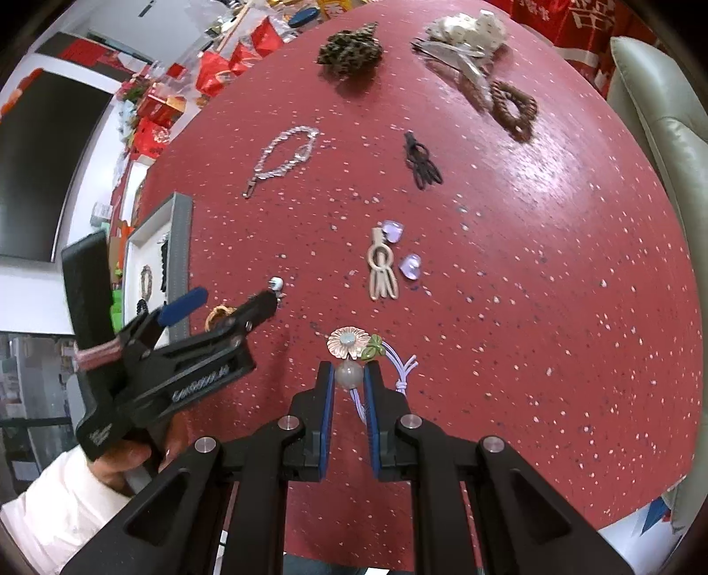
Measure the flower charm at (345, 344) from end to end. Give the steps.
Actual size ≈ 1.6 cm
Opposite edges: (339, 357), (354, 327)
Apparent size = √((354 − 339)² + (357 − 327)²) = 34 px
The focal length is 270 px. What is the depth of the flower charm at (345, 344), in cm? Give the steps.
Depth = focal length × actual size / apparent size = 270 × 1.6 / 34 = 12.7 cm
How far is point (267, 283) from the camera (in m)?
0.260
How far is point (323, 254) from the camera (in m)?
0.234
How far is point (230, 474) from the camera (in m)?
0.059
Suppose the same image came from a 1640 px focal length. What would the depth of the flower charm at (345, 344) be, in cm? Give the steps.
Depth = focal length × actual size / apparent size = 1640 × 1.6 / 34 = 77.2 cm
